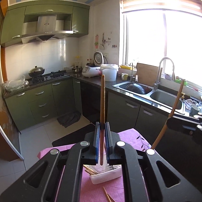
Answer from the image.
Query: Measure the spot at pixel x=54, y=114 to the white basket @ x=107, y=175, straight line.
Result: About 1.67 m.
Query: Check which of the white basket @ x=107, y=175 and the spot at pixel x=100, y=46 is farther from the camera.
Result: The spot at pixel x=100, y=46.
Query: Camera-to-spot at pixel x=72, y=46 range?
Result: About 1.89 m.
Query: What distance is the spot at pixel x=43, y=124 from the camera at?
Result: About 1.55 m.
Query: the depth at the spot at pixel x=116, y=39?
Result: About 1.32 m.
Query: Checking: how far is the spot at pixel x=78, y=78 from my camera right now?
Result: About 1.45 m.
